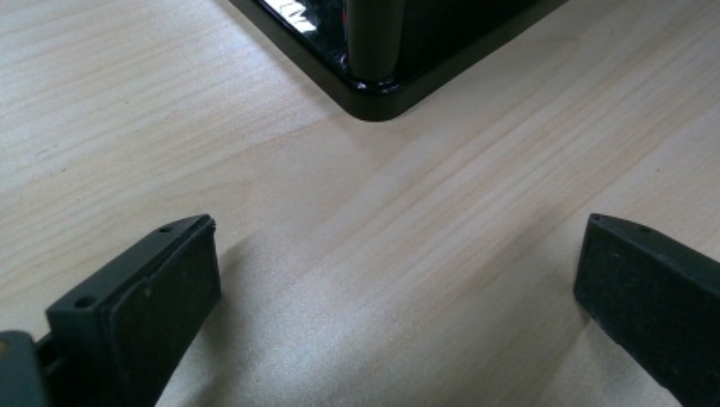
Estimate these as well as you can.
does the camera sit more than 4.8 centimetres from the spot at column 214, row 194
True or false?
true

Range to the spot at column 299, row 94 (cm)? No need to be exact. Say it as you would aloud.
thirteen centimetres

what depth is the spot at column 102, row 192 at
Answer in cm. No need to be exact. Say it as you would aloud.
eleven centimetres

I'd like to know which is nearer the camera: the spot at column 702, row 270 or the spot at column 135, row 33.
the spot at column 702, row 270

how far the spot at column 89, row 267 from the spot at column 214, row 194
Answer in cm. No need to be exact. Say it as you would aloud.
four centimetres

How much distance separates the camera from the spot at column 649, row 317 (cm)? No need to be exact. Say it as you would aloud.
seven centimetres

